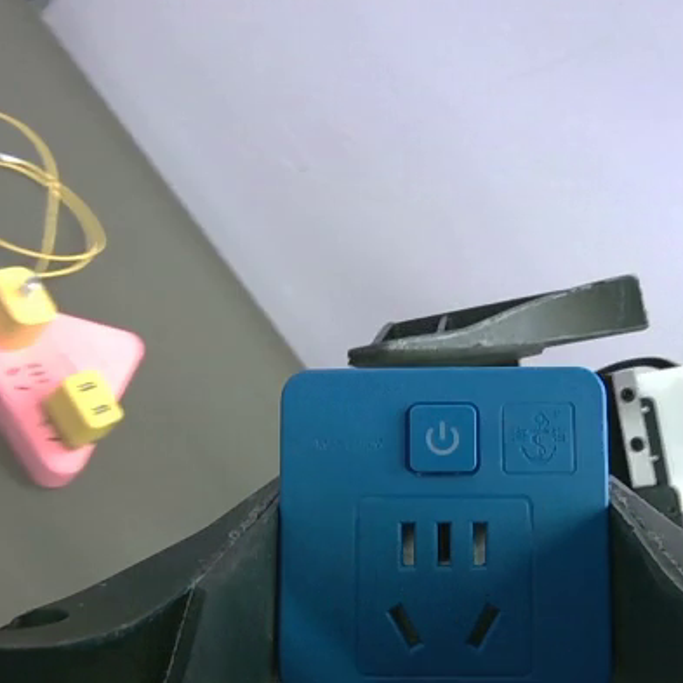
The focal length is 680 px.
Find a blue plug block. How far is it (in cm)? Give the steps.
Position in the image: (444, 492)
Endpoints: (280, 535), (607, 535)
Span in pixels = 607 − 280 = 327 px
Actual span ≈ 5.7 cm
Distance = focal length × actual span ÷ span in pixels = 680 × 5.7 ÷ 327 = 11.9 cm
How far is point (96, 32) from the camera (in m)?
0.779
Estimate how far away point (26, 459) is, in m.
0.476
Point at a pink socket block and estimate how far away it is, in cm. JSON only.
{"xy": [11, 379], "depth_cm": 47.0}
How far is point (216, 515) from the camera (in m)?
0.597
